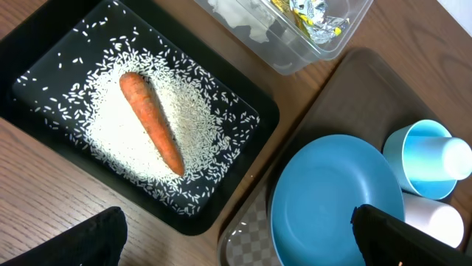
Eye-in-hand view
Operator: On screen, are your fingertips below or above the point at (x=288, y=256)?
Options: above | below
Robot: above
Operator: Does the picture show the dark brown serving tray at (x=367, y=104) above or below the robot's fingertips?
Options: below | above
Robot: above
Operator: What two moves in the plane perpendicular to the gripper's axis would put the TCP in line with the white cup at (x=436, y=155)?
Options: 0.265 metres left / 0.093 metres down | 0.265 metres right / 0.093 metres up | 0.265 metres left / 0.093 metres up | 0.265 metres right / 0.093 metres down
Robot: 0.265 metres right / 0.093 metres down
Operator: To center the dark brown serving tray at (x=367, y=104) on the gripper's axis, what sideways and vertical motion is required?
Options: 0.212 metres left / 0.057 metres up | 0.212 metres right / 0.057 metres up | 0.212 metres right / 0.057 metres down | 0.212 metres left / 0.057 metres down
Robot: 0.212 metres right / 0.057 metres down
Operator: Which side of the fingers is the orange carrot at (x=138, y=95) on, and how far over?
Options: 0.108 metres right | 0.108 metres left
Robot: 0.108 metres left
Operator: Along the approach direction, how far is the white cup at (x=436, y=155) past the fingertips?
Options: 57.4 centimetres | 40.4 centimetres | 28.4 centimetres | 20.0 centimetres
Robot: 20.0 centimetres
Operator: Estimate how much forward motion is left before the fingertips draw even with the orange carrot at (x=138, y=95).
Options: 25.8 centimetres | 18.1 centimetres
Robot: 18.1 centimetres
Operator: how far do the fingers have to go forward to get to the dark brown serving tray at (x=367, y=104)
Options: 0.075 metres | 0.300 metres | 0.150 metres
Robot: 0.300 metres
